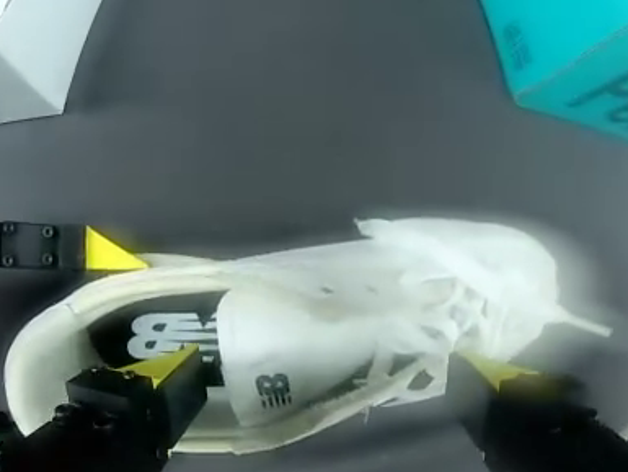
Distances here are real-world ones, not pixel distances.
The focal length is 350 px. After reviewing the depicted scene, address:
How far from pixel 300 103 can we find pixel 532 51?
19.5cm

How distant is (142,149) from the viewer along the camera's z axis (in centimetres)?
19.5

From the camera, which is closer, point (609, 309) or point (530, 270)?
point (530, 270)

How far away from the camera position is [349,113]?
8.68 inches

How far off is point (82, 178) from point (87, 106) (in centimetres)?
5.2

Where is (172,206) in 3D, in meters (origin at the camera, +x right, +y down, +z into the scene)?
(-0.086, -0.017, 0.195)

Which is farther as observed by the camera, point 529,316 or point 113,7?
point 113,7

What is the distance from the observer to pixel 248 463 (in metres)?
0.19

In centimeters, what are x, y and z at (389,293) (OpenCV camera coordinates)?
(2.7, 2.1, 12.3)

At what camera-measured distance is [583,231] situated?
0.831 feet

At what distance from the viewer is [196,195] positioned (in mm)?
199

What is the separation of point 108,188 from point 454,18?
0.31 m

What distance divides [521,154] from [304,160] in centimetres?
18.3

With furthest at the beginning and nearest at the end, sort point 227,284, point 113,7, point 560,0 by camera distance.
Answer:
1. point 113,7
2. point 560,0
3. point 227,284

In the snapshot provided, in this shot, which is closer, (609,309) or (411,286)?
(411,286)

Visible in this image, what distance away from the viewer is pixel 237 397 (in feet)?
0.36

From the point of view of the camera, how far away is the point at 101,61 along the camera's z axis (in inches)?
7.59

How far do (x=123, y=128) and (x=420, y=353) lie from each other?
0.21 m

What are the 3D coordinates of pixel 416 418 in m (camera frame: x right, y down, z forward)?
(0.070, 0.129, 0.210)

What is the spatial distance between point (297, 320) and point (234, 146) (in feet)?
0.43

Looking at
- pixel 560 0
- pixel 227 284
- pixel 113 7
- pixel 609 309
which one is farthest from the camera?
pixel 609 309

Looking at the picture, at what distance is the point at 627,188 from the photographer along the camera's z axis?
0.909 feet

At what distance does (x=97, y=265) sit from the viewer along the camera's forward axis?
0.14 meters
